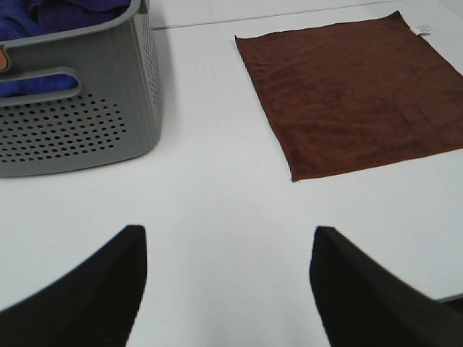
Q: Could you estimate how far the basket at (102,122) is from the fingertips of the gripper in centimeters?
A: around 34.1cm
